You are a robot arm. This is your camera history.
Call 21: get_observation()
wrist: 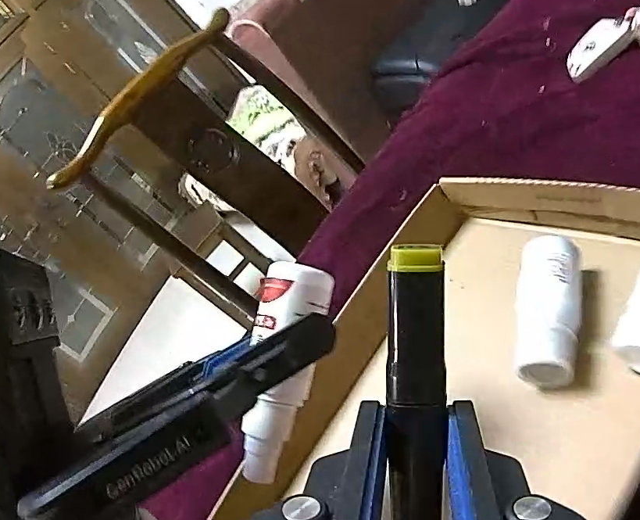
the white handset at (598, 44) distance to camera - 34.9 cm
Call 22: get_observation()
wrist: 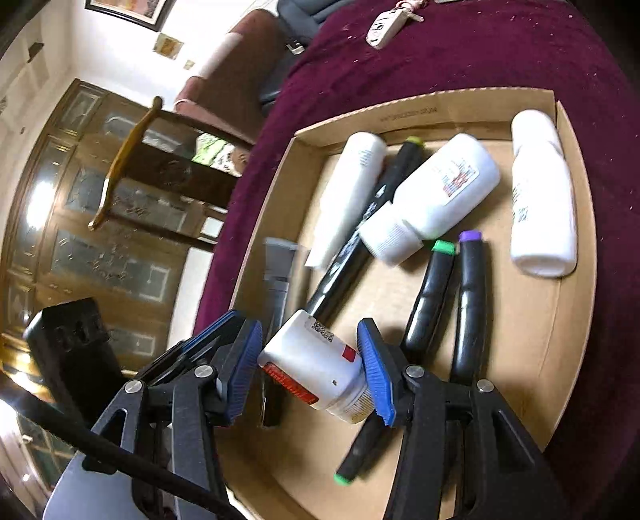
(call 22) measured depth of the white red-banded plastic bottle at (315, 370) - 9.7 cm
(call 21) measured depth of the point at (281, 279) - 19.9 cm
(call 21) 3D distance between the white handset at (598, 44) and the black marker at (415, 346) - 39.0 cm
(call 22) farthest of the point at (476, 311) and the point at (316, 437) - The point at (316, 437)
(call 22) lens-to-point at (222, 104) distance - 96.0 cm
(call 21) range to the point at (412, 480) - 11.0 cm
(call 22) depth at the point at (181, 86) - 182.1 cm
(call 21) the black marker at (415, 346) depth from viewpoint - 11.4 cm
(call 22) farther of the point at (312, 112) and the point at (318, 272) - The point at (312, 112)
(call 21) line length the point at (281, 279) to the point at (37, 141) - 296.2 cm
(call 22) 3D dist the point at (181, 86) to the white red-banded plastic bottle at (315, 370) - 286.7 cm
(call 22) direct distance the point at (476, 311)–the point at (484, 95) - 10.8 cm
